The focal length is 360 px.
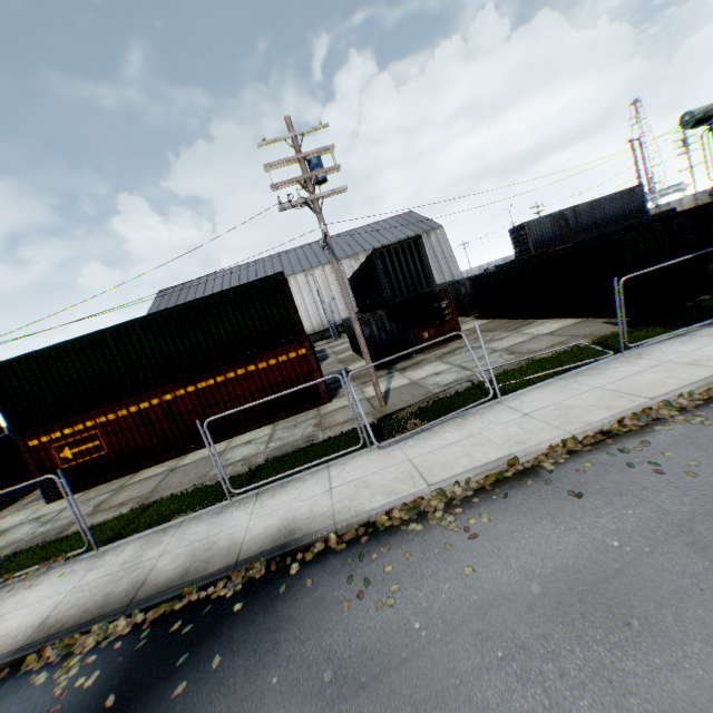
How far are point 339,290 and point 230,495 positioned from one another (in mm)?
46561

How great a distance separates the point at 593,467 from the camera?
601 centimetres

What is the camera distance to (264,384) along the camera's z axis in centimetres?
1532

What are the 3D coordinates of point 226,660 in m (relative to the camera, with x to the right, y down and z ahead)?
(-1.70, 3.98, 4.67)

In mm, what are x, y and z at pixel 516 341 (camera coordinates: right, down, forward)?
(6933, -652, 15461)

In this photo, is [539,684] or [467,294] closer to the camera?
[539,684]

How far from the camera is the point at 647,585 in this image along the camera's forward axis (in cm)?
383

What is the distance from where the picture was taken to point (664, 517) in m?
4.59

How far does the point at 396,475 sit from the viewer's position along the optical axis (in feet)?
24.7

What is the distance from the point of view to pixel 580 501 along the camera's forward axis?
5.34m

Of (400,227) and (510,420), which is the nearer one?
(510,420)

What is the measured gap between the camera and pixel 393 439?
8.97 m

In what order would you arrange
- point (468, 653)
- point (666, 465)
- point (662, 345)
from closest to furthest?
point (468, 653) < point (666, 465) < point (662, 345)

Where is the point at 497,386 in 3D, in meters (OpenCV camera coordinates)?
(4.18, 0.88, 10.59)

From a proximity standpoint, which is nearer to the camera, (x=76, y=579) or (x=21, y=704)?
(x=21, y=704)

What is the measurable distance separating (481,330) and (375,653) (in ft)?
61.7

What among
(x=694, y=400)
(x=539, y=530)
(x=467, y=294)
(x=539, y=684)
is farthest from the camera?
(x=467, y=294)

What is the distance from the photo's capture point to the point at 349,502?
7.07 m

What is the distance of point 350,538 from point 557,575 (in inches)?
129

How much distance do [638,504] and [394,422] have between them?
22.0ft

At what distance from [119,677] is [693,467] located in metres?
8.76

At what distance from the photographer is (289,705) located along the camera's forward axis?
384 centimetres

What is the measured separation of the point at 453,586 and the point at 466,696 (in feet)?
4.21
